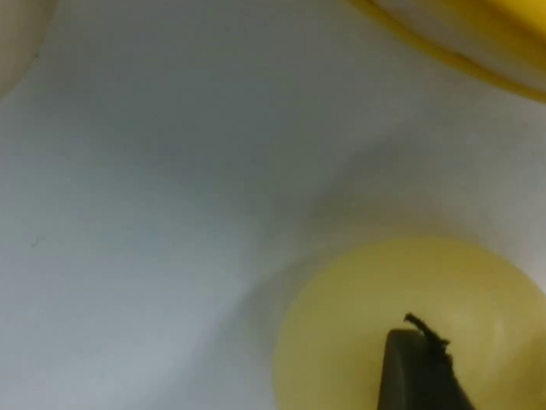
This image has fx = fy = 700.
**Question:** How far off is the spot at x=332, y=117 from whoever took this picture, in centimetres? Tell me briefly.
**Answer:** The camera is 13.1 cm from the spot at x=332, y=117.

**Question:** How far is the spot at x=352, y=0 to the spot at x=265, y=117, in centimetres? Tell me briefly.
**Answer:** Around 2.5 cm, point to point.

**Question:** How far back from the lens is the spot at x=55, y=1, in centimetres? Tell me briefly.
**Answer:** It's 12.2 cm away.

**Question:** depth from camera for the spot at x=265, y=117
(Unit: centimetres) Tell me briefly.
**Answer:** I'd estimate 13.0 cm.

**Question:** What's the depth of the spot at x=352, y=0 in this frame, in centimetres? Tell me briefly.
**Answer:** Maybe 12.3 cm.

